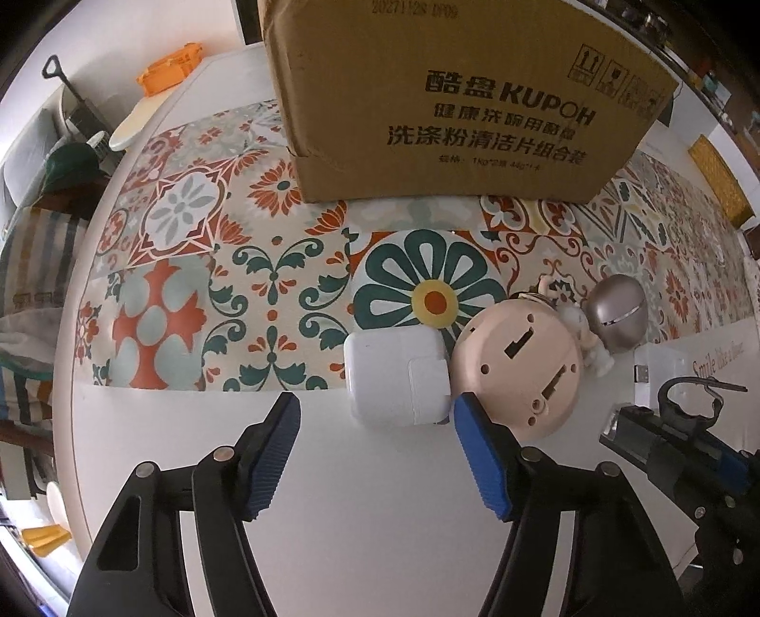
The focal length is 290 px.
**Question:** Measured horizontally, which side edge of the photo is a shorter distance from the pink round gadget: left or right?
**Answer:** Right.

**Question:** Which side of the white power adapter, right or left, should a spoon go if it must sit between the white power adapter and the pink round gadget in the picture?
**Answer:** Right.

